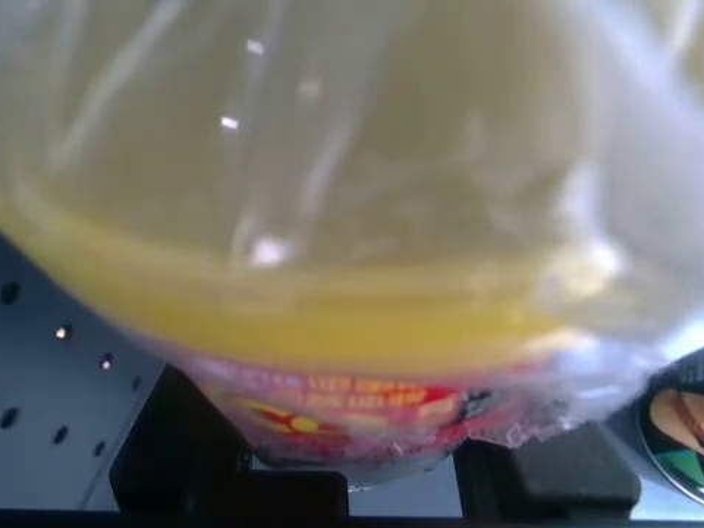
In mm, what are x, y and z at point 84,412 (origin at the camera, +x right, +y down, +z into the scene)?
(-82, 46, 138)

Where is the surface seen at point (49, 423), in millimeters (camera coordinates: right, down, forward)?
(-84, 44, 124)

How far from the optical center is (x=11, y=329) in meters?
0.102

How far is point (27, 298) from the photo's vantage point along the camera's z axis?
4.10 inches

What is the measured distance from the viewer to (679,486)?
8.65 inches

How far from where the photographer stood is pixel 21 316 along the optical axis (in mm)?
104

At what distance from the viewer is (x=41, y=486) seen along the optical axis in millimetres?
129

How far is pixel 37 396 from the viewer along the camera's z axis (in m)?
0.117

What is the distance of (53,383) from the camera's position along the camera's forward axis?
121 millimetres

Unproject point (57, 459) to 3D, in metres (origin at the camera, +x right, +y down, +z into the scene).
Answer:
(-0.087, 0.058, 0.133)

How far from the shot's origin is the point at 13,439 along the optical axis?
4.45 inches

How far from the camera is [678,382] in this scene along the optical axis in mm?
215
